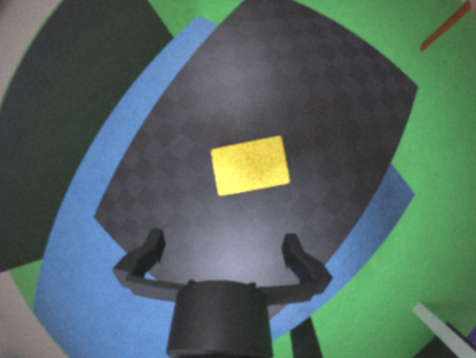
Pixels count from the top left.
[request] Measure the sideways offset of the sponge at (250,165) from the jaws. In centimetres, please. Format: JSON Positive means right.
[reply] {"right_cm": 3.1}
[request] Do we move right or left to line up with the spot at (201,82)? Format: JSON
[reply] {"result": "left"}
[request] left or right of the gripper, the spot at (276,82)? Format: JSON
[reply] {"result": "right"}
